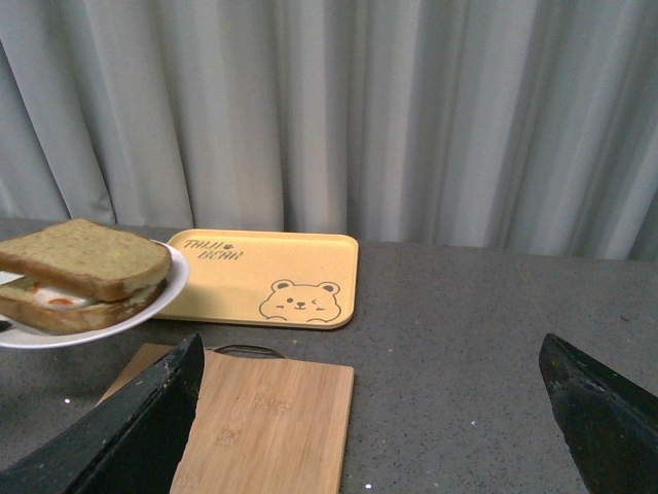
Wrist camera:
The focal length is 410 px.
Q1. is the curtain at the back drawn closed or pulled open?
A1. it's drawn closed, hanging in folds across the whole back.

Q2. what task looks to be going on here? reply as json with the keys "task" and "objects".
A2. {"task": "making or handling a sandwich", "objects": ["sandwich", "plate", "wooden board", "yellow tray"]}

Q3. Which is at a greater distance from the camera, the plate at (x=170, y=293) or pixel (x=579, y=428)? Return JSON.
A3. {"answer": "plate at (x=170, y=293)"}

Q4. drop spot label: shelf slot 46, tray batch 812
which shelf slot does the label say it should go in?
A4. the label says shelf slot 46.

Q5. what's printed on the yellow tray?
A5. it has a simple line drawing of a bear's face in the lower right and some lettering in the upper left.

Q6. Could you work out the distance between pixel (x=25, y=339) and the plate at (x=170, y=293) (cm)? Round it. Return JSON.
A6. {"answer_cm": 12}

